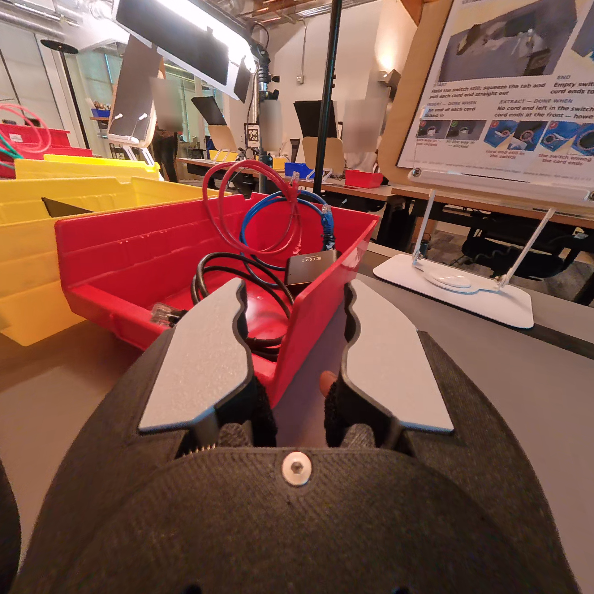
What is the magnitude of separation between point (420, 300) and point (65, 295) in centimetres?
40.3

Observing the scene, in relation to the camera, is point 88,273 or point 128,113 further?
point 128,113

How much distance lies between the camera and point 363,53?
12.651 ft

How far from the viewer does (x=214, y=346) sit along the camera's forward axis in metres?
0.084

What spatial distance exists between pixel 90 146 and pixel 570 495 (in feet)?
21.628

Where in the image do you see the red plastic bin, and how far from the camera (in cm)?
[135,254], 24.5 cm

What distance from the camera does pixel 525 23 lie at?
29.0cm

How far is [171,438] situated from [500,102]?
46.6 cm

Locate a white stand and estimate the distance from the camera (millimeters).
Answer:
(450, 282), 407 millimeters

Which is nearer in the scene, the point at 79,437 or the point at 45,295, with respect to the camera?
the point at 79,437

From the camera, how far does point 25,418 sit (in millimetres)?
163

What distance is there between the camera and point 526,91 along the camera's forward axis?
0.969 ft

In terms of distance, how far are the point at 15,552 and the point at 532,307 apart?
564mm

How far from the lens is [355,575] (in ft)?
0.124

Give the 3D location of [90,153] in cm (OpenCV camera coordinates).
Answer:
(-88.1, -61.1, 106.5)

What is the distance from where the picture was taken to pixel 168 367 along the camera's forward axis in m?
0.076

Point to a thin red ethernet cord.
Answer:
[257, 205]

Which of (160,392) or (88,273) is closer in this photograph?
(160,392)

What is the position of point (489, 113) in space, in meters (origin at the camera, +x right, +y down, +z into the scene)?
(0.244, -0.233, 0.316)

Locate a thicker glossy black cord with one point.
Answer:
[221, 269]

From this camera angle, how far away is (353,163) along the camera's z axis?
2.261 meters
